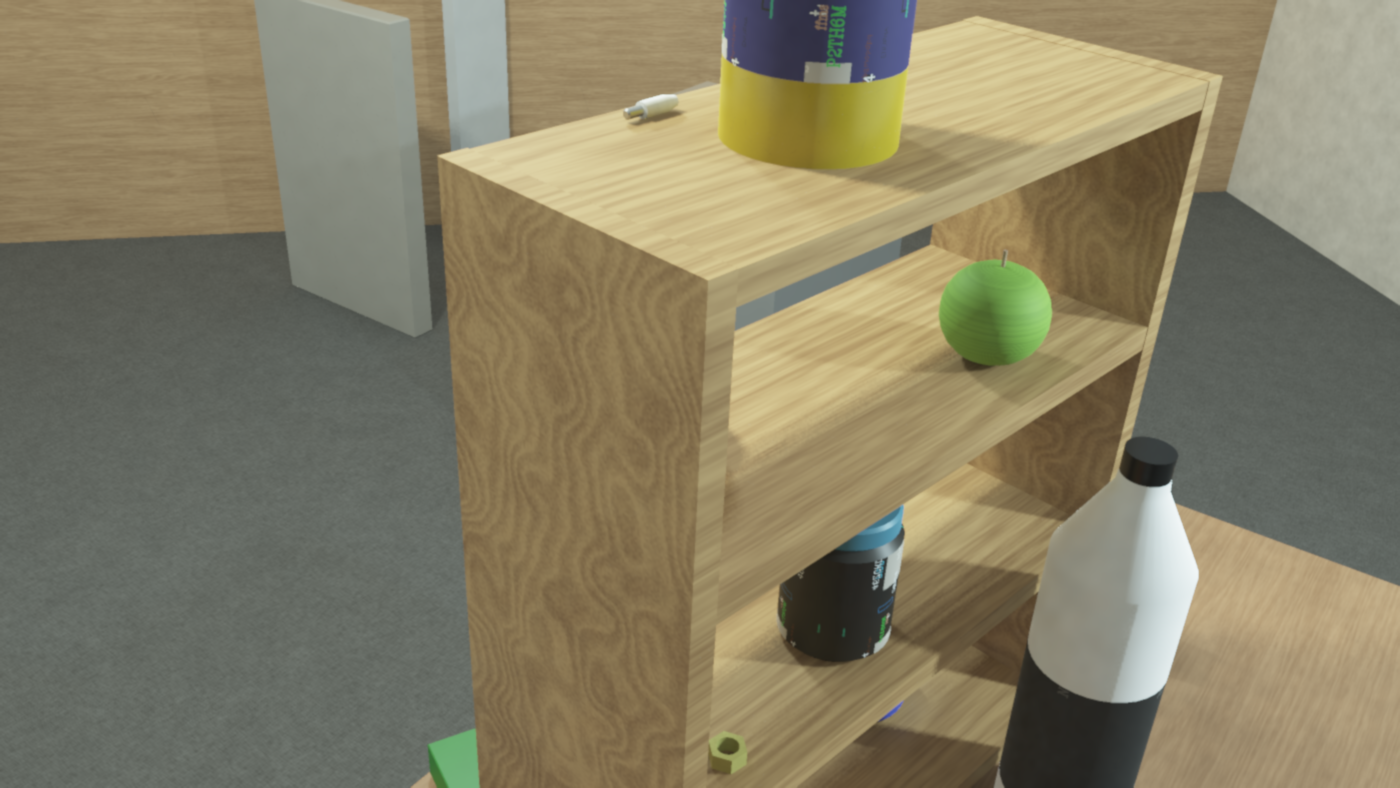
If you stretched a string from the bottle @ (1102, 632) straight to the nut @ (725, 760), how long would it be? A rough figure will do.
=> approx. 243 mm
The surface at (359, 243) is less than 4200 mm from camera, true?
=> yep
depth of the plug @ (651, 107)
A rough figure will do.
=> approx. 626 mm
